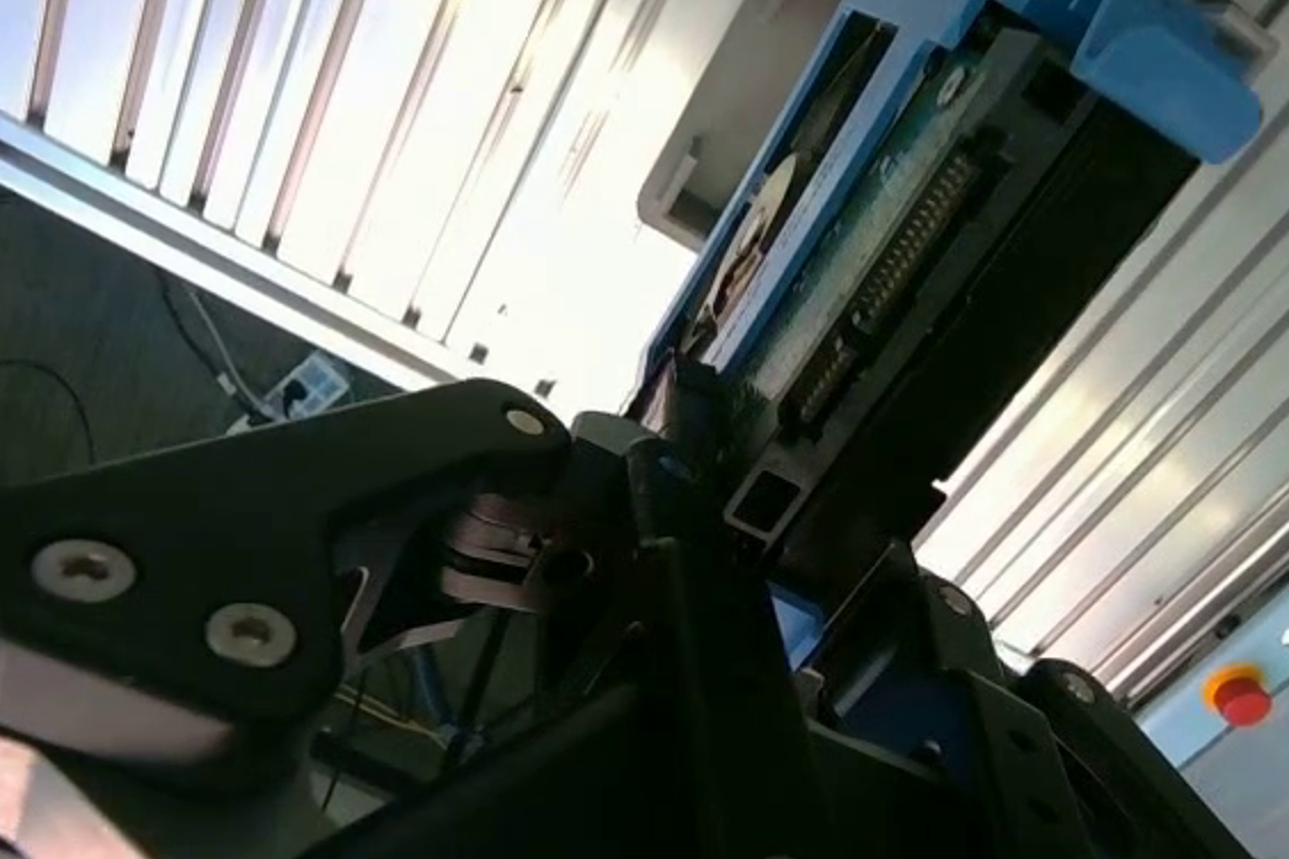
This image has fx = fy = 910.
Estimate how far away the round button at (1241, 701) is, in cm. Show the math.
Real span ≈ 3.2 cm
Opposite edges: (1214, 701), (1271, 701)
Span in pixels = 1271 - 1214 = 57 px
Distance = focal length · real span / span in pixels = 910 · 3.2 / 57 = 51.1 cm
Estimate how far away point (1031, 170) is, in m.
0.10
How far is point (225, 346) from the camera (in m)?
1.40
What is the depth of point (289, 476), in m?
0.09
